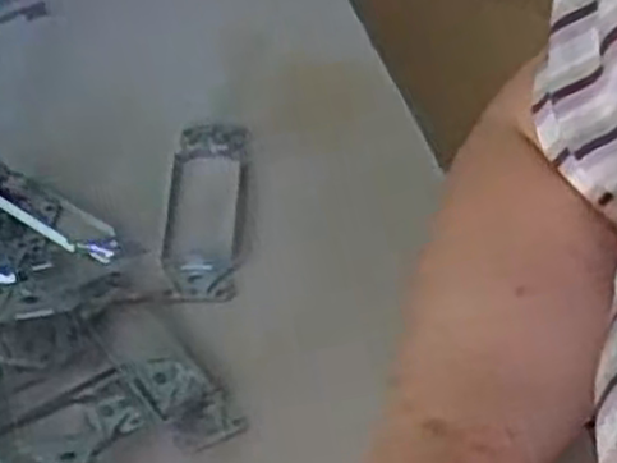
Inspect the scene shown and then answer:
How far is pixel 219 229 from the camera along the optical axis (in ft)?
1.598

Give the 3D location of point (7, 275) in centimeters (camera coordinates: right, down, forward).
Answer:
(-13.8, 2.0, 44.7)

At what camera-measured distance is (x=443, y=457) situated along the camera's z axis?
0.343 meters

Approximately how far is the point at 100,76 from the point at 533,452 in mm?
354

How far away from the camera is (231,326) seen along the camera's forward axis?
45.6cm

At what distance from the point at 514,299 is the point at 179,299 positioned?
0.164m

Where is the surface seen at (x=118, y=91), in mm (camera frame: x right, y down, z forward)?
(-114, -82, 595)

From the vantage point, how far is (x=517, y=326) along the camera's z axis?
377 mm

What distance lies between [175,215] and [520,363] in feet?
0.642

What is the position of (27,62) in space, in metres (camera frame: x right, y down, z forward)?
(-0.167, -0.100, 0.592)

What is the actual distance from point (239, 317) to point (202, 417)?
0.057m

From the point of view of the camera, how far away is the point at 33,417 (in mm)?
418

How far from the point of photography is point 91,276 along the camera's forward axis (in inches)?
18.35

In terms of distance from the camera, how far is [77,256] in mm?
463

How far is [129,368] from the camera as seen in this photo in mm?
435

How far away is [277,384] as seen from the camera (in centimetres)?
43.5

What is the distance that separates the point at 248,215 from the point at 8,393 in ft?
0.477
